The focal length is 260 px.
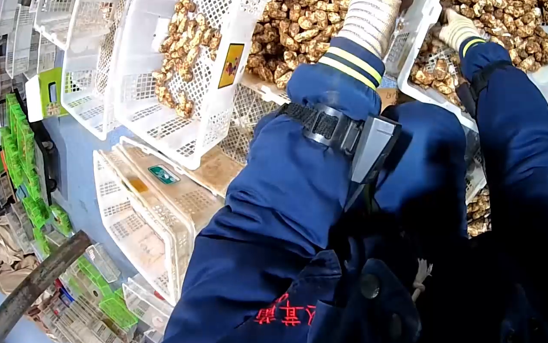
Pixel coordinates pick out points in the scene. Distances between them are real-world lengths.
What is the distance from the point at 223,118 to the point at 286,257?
0.47 m

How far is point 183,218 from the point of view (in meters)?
0.70

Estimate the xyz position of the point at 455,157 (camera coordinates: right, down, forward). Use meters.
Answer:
(0.280, -0.014, 0.340)

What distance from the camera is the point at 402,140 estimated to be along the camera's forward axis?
372mm

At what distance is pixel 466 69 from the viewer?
333 millimetres

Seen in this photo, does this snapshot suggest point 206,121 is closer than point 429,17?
No

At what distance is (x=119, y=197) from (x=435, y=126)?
1.14m

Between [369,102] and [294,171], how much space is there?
9.7 cm

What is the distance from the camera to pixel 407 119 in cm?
37.1

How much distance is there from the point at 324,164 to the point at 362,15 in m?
0.15

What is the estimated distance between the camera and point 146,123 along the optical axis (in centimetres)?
68.6

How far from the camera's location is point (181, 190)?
0.81 meters

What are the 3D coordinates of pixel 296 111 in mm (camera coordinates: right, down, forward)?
(22, -60, 259)

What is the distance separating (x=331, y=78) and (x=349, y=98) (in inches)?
0.98

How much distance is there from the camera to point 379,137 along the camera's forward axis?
0.23m

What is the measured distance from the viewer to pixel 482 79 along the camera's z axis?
30.1 centimetres

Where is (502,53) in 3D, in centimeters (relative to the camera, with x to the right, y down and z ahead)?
(35.8, -18.4, 27.0)

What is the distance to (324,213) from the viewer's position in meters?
0.26

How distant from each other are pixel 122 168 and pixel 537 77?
120.3 centimetres
